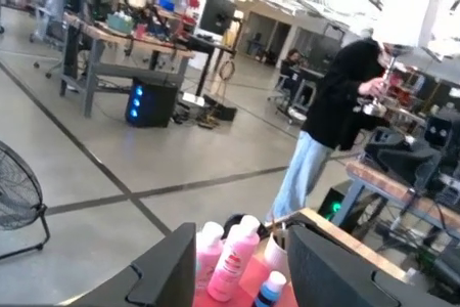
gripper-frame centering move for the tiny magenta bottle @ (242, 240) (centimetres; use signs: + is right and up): (+3.8, -20.5)
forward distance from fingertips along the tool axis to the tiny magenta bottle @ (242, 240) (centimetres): 37.0
